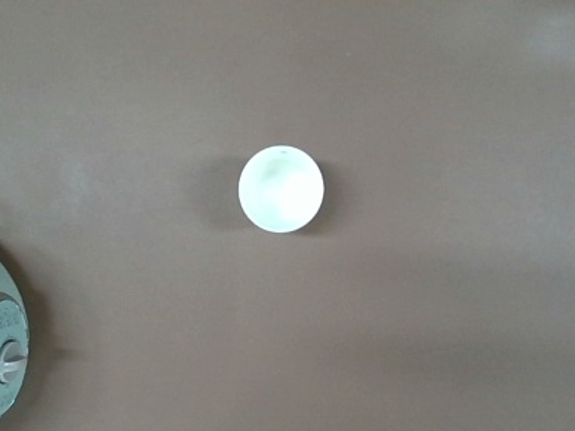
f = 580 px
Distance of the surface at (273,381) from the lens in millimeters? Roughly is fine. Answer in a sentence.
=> From the lens, the surface at (273,381) is about 601 mm away.
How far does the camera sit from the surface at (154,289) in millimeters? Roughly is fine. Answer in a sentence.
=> The surface at (154,289) lies at roughly 601 mm from the camera.
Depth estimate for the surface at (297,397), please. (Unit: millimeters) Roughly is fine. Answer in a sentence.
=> The z-distance from the camera to the surface at (297,397) is 602 mm.
